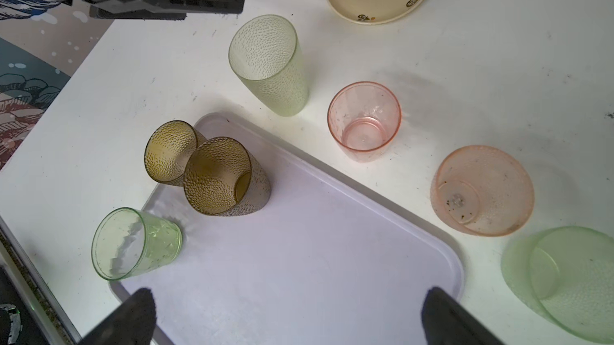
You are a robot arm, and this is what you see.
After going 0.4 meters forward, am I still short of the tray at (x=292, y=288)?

no

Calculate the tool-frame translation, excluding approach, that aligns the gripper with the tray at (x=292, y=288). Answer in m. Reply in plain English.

It's 0.002 meters right and 0.196 meters down.

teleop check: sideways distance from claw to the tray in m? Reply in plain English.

That's 0.002 meters right.

